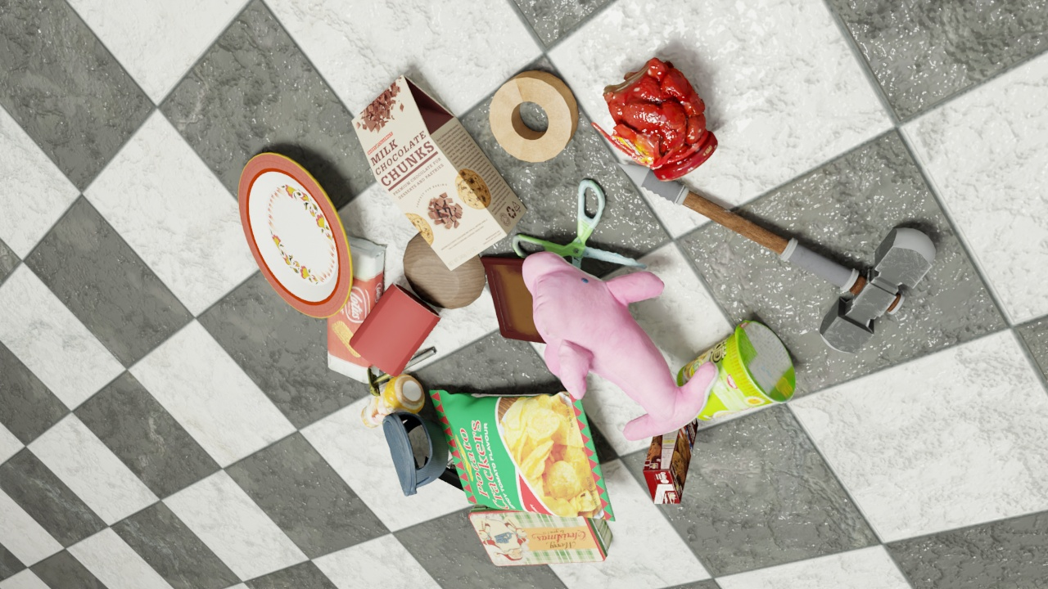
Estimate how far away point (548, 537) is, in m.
1.127
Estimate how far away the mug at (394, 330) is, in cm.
100.0
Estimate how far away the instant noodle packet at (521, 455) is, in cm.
104.3
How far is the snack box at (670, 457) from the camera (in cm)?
91.6
